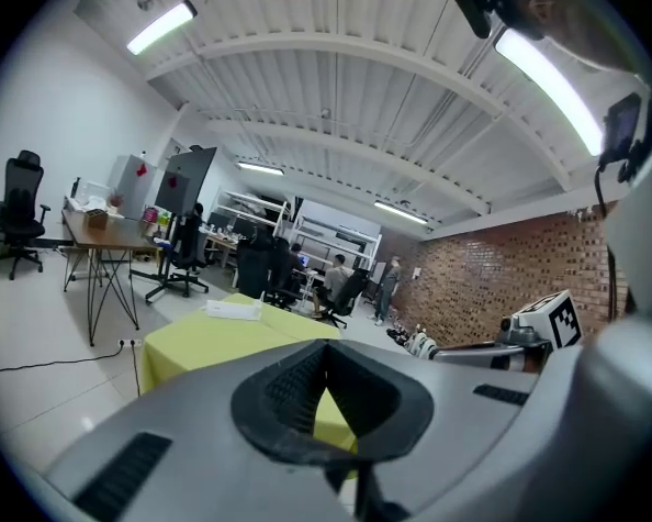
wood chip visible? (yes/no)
no
Quick one: depth of the yellow tabletop at x=197, y=337? Roughly is fine. Don't use digits.
thirty-nine centimetres
which of point x=326, y=135 and the power strip does the camera see from farther away
point x=326, y=135
does point x=283, y=291 sit further than 200 centimetres away from the lens
(yes/no)
no
